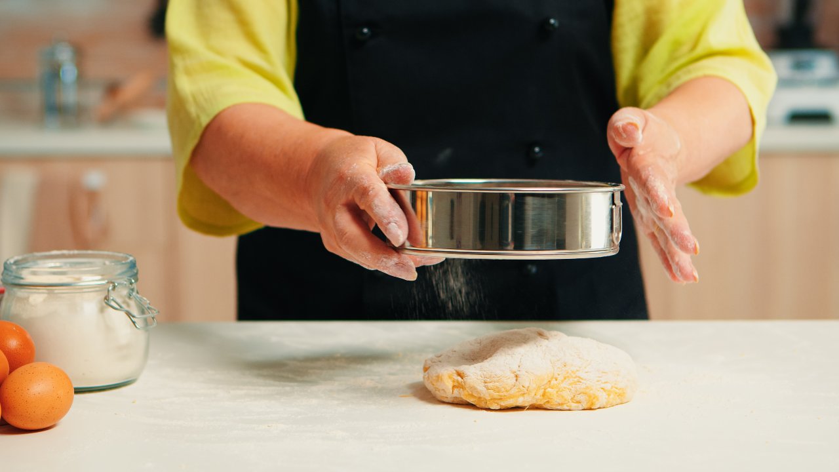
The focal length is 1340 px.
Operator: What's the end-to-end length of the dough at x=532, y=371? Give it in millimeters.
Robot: 188 millimeters.
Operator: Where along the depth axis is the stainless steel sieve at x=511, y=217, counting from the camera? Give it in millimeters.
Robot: 1090 millimeters.
